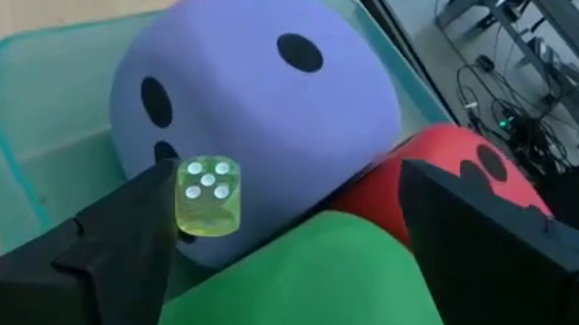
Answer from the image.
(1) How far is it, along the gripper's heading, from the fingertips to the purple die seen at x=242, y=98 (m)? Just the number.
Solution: 0.029
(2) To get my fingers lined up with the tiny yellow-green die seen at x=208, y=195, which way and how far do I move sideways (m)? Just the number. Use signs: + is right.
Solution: -0.019
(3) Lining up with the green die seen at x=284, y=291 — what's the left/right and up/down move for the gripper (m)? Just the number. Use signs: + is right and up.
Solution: (-0.001, -0.030)
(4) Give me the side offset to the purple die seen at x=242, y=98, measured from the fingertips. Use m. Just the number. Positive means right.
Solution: -0.011
